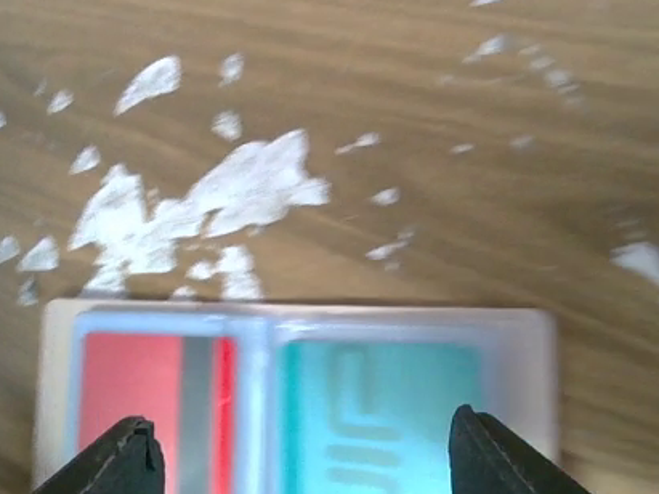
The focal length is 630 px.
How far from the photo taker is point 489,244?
169 mm

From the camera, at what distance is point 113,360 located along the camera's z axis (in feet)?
0.635

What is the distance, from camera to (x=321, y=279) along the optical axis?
183mm

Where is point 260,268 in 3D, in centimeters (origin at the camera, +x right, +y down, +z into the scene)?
(-2.1, 0.7, 19.0)

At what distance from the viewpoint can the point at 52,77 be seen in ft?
0.752

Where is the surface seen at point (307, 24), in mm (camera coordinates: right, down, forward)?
(-7, -70, 196)

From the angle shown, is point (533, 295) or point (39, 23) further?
point (39, 23)

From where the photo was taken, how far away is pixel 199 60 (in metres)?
0.208

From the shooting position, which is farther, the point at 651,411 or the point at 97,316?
the point at 97,316

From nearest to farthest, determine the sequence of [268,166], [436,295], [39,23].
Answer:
1. [436,295]
2. [268,166]
3. [39,23]

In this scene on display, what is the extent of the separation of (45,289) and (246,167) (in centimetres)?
8.7

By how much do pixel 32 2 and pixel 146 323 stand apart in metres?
0.140

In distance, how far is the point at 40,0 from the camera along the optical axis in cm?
23.6

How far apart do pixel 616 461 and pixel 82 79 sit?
207 millimetres

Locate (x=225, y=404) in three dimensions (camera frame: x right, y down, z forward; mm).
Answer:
(-30, 45, 178)

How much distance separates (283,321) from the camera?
7.12 inches

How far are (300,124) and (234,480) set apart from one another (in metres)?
0.106

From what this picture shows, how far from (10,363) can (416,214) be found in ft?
0.502

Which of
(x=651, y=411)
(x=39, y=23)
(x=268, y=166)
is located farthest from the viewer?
(x=39, y=23)

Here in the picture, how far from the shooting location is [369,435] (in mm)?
161

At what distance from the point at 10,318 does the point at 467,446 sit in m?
0.188

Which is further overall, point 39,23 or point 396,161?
point 39,23

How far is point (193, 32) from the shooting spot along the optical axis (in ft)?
0.688
